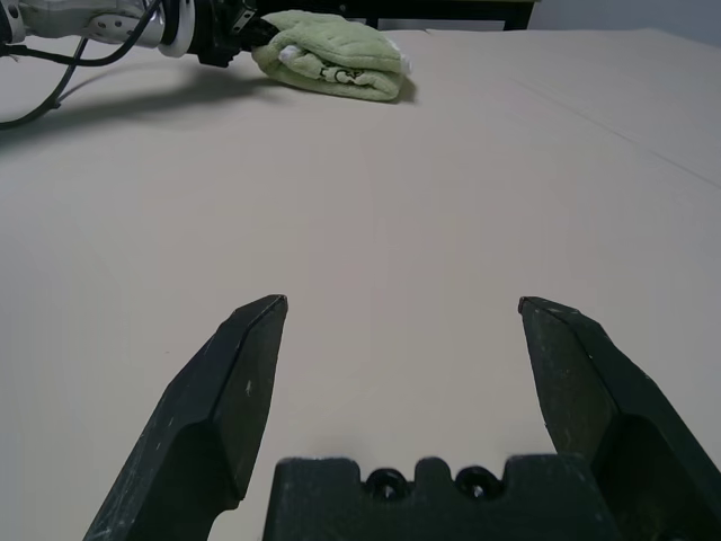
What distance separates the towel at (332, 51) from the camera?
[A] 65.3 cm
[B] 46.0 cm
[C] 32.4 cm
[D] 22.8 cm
[B] 46.0 cm
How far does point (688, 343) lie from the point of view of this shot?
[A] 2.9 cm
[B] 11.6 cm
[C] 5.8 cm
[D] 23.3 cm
[D] 23.3 cm
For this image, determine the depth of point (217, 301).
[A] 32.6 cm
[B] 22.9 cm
[B] 22.9 cm
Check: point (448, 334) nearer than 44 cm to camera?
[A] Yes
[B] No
[A] Yes
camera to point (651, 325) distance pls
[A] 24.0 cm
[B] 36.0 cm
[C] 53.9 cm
[A] 24.0 cm
